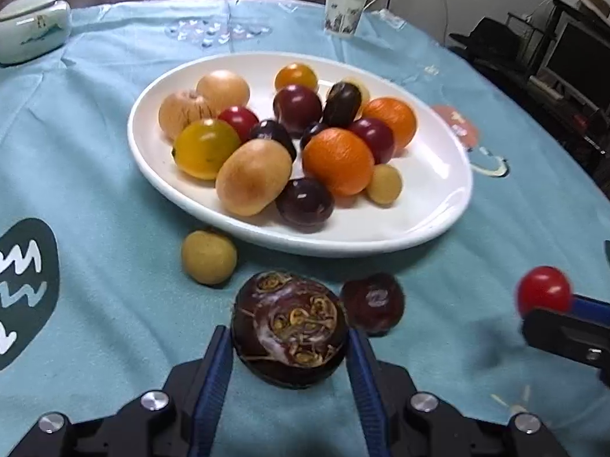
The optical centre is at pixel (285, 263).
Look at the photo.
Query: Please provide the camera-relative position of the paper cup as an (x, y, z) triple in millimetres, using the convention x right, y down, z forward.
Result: (92, -380, 485)
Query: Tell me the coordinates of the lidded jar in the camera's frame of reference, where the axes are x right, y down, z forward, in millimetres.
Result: (-351, -293, 319)
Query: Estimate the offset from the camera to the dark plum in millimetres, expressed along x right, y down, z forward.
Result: (41, 29, 167)
